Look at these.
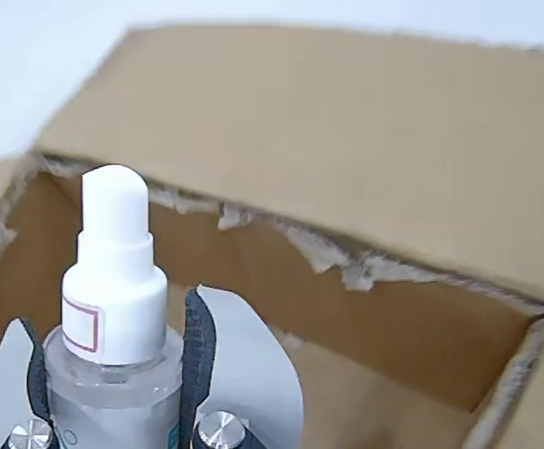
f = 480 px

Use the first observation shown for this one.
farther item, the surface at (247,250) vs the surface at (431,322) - the surface at (247,250)
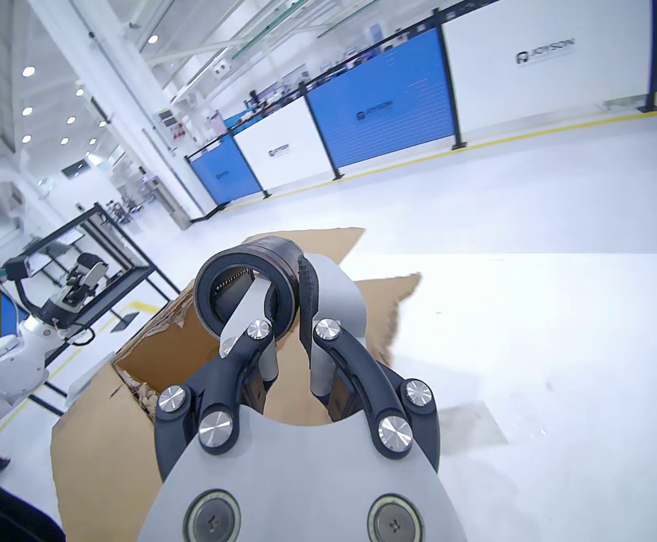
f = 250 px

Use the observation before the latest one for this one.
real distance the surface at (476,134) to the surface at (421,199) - 0.04 meters
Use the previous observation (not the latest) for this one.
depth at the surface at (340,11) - 1.62 meters
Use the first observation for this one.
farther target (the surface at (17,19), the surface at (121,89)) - the surface at (17,19)
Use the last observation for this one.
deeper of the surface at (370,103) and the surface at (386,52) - the surface at (370,103)
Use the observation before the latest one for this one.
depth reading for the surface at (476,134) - 0.23 meters
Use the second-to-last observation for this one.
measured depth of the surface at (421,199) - 0.22 meters
